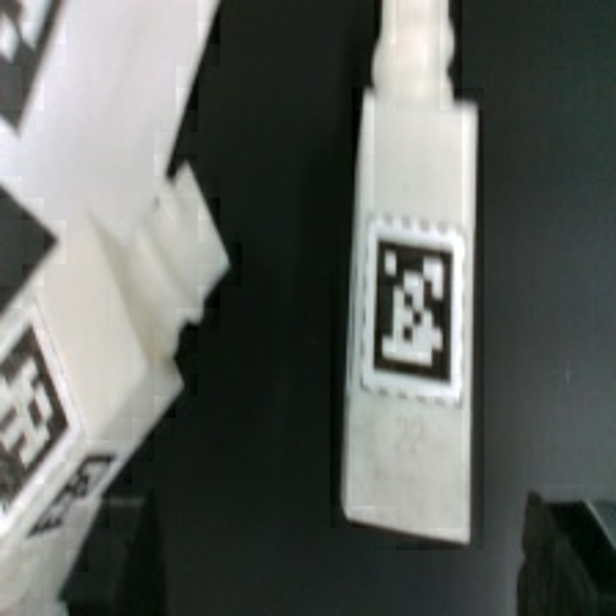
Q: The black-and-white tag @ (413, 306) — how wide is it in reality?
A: around 25 millimetres
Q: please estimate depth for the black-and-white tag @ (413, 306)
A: around 113 millimetres
